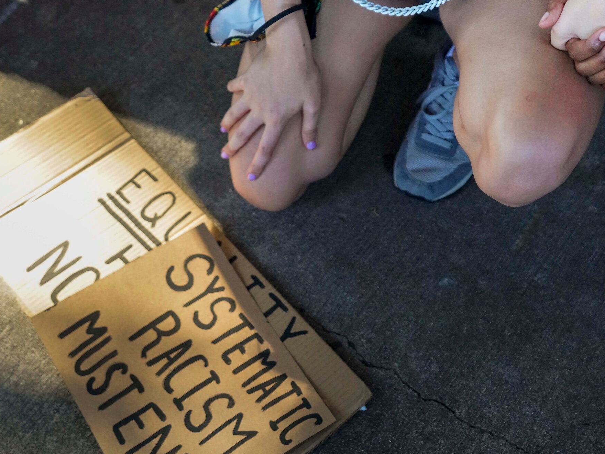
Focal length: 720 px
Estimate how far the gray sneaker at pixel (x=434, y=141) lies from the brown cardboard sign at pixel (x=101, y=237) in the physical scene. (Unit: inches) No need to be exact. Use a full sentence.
The distance of the brown cardboard sign at pixel (x=101, y=237) from the gray sneaker at pixel (x=434, y=141) is about 18 in.
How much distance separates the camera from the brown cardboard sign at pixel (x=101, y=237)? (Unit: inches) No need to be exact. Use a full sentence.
The brown cardboard sign at pixel (x=101, y=237) lies at roughly 37 in from the camera.
